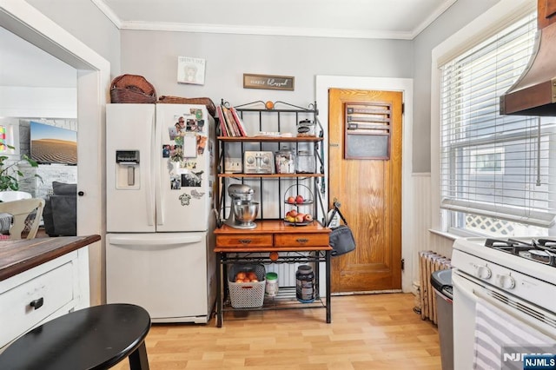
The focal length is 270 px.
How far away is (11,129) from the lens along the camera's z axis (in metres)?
4.54

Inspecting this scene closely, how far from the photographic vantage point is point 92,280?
2131 mm

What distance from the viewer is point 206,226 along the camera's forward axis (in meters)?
2.14

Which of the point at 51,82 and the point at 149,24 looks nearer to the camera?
the point at 149,24

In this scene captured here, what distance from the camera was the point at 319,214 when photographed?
103 inches

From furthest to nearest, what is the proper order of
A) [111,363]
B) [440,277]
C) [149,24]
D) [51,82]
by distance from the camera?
[51,82] → [149,24] → [440,277] → [111,363]

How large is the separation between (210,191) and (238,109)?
83cm

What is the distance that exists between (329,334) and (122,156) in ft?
6.73

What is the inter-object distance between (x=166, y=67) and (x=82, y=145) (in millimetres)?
999

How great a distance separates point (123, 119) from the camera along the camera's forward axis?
207 cm

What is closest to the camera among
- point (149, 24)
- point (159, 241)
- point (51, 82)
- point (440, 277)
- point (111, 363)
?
point (111, 363)

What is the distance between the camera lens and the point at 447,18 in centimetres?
219

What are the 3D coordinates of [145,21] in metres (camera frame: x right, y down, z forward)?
(-1.20, -1.48, 2.44)

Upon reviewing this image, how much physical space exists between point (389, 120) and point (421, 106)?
30 cm

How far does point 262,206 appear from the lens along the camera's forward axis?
2.58 metres

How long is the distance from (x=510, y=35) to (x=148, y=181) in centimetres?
258

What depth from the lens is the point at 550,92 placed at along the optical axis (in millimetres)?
963

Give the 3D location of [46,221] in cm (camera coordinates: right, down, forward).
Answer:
(-337, 53, 394)

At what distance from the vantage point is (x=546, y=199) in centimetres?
145

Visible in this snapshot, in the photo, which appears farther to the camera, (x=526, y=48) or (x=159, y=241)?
(x=159, y=241)

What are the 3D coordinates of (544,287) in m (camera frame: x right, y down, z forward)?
(0.77, 0.29, 0.78)

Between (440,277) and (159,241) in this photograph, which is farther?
(159,241)

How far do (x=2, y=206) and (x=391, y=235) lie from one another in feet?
12.3
